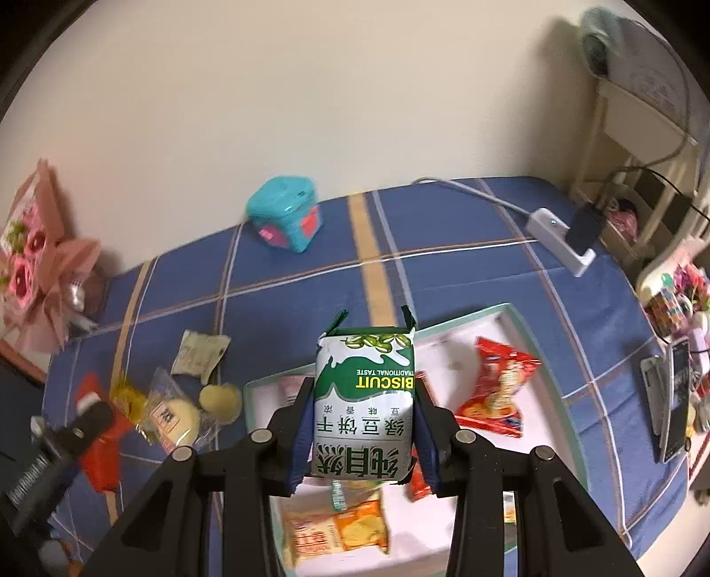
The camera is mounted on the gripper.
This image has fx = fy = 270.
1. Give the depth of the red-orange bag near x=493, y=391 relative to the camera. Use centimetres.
I'd estimate 21.0 cm.
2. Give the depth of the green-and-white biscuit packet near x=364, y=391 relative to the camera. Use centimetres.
I'd estimate 9.9 cm.
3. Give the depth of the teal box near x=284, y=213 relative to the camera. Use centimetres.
I'd estimate 30.8 cm.
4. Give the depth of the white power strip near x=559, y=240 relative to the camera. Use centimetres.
I'd estimate 30.3 cm.
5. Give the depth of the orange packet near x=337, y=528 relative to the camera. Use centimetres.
I'd estimate 16.6 cm.
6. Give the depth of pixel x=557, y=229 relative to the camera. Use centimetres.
I'd estimate 31.1 cm.
